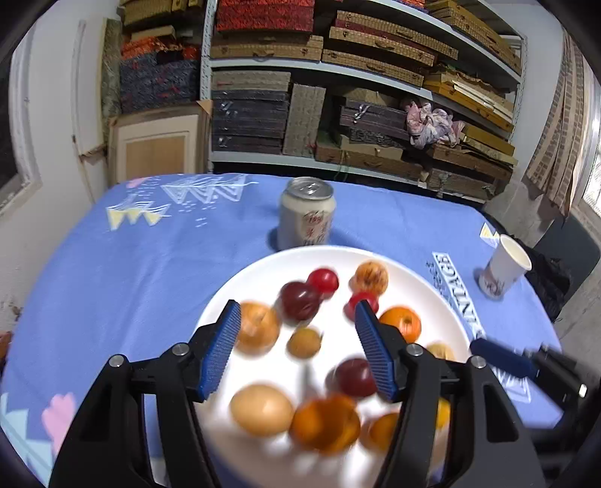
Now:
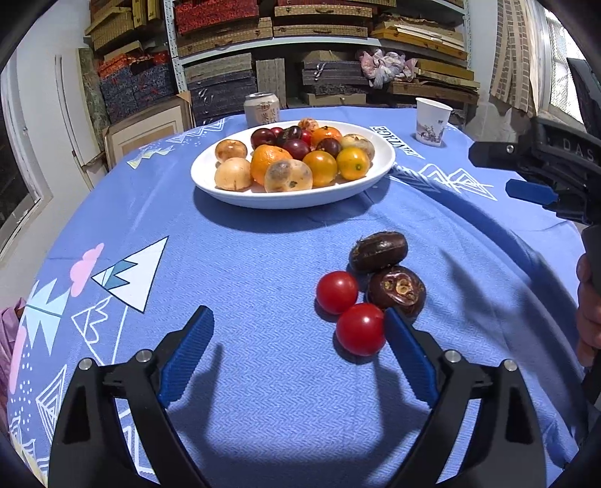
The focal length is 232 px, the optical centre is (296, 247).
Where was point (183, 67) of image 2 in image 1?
[212, 69]
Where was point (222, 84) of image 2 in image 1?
[250, 101]
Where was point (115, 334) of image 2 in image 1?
out of view
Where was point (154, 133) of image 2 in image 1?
[164, 139]
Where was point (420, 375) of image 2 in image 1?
on the gripper
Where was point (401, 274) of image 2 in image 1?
out of view
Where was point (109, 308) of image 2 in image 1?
out of view
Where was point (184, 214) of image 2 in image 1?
hidden
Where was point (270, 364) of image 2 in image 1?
out of view
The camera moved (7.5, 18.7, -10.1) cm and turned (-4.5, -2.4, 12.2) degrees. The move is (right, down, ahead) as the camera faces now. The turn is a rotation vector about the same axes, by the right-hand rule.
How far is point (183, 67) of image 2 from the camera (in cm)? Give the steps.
Same point in image 1: (212, 69)
Lens distortion: too large to triangulate
Depth by eye ≈ 89.3 cm
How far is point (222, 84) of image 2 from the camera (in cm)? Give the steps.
Same point in image 1: (250, 101)
Lens distortion: too large to triangulate
Depth by eye ≈ 101.8 cm
